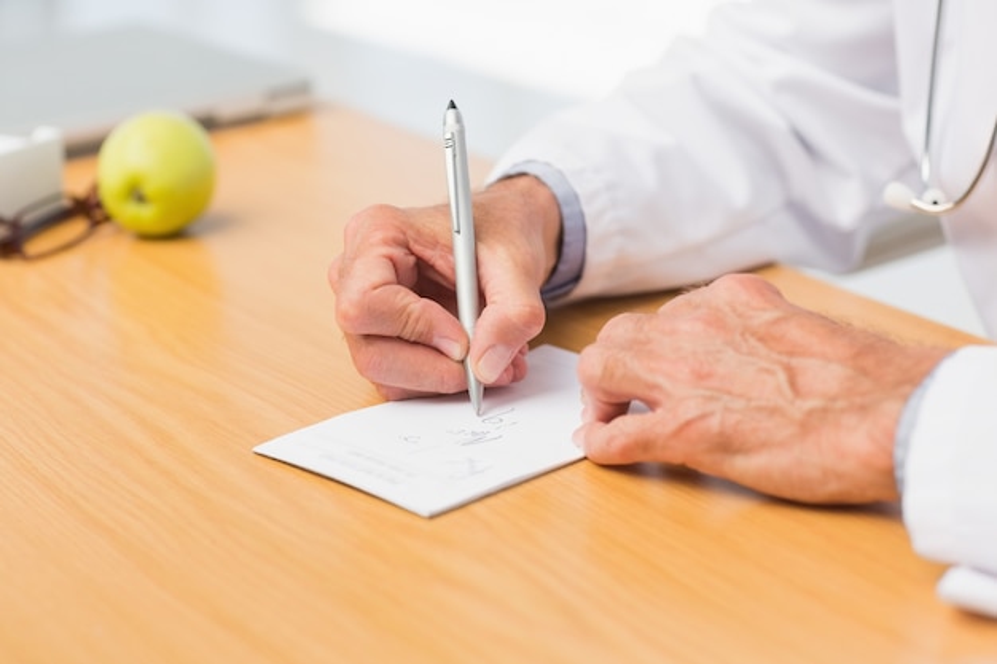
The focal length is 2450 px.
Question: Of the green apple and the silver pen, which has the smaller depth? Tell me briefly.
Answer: The silver pen is nearer.

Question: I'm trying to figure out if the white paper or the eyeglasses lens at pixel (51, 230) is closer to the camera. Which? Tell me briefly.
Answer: That would be the white paper.

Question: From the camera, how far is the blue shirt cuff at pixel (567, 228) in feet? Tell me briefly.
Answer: The camera is 4.0 ft from the blue shirt cuff at pixel (567, 228).

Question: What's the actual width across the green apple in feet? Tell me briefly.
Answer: Around 0.2 ft, I'd say.

